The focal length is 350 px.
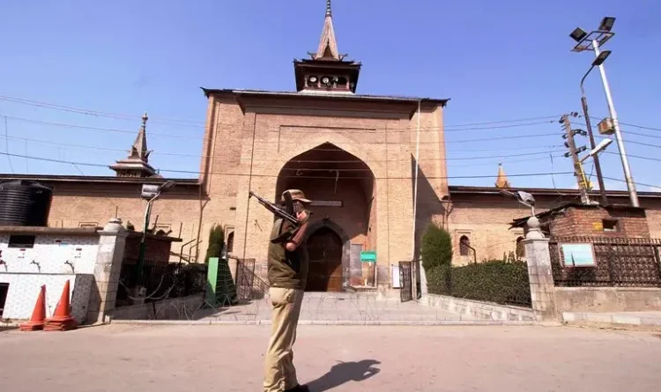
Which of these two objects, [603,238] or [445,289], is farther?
[445,289]

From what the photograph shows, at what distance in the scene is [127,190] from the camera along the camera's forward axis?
21.0 m

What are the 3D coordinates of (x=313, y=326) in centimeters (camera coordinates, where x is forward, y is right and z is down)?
(718, -35, 266)

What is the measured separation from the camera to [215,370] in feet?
12.4

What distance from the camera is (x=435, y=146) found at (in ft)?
81.4

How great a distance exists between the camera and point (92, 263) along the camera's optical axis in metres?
8.01

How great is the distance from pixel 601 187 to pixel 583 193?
756mm

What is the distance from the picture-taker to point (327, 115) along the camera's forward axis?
788 inches

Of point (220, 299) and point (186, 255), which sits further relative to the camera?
point (186, 255)

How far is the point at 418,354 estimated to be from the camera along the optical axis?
4.64 m

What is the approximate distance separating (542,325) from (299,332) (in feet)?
16.7

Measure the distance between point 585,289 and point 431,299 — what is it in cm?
647

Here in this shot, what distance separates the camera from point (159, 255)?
34.9ft

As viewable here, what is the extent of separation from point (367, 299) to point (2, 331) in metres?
12.7

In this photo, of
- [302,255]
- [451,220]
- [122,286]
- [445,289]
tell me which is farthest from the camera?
[451,220]

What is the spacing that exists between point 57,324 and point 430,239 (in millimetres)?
13033

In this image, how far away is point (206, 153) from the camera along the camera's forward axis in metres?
23.0

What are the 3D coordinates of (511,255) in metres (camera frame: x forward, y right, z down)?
(11.34, 5.83, 1.93)

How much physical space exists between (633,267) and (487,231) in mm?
13058

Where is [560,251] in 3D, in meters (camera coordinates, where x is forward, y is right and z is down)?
(8.37, 5.47, 1.32)

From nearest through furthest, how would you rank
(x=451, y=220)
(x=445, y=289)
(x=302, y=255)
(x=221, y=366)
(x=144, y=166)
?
(x=302, y=255) < (x=221, y=366) < (x=445, y=289) < (x=451, y=220) < (x=144, y=166)

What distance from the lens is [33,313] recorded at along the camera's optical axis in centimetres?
652

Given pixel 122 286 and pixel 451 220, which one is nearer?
pixel 122 286
